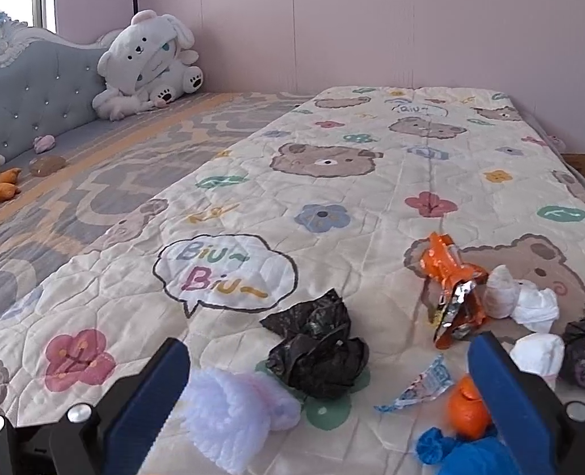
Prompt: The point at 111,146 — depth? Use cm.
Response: 116.0 cm

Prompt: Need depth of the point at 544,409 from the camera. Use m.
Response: 0.059 m

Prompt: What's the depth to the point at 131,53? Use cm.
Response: 155.1 cm

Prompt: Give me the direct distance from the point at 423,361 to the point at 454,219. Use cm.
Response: 27.1 cm

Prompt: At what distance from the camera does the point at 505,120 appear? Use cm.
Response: 100.5 cm

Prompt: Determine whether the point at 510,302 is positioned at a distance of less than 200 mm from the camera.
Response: no

